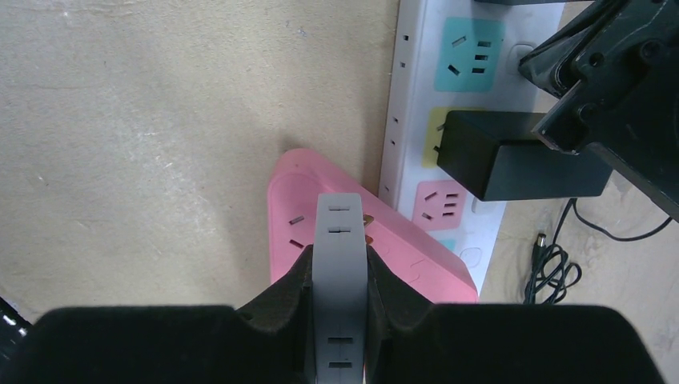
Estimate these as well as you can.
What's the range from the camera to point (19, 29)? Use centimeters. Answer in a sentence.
Relative to the camera, point (19, 29) sits at a depth of 15.0 cm.
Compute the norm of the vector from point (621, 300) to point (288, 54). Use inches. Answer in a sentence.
A string stretched from point (621, 300) to point (288, 54) would measure 15.9 in.
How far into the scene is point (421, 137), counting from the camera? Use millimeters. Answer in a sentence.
Along the camera's viewing axis, point (421, 137) is 186 mm out.
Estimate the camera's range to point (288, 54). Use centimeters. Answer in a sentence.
Measured from the camera, point (288, 54) is 18.0 cm away.
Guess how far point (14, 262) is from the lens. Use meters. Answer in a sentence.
Along the camera's viewing axis, point (14, 262) is 0.193 m out.
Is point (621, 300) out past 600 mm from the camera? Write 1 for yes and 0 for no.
0
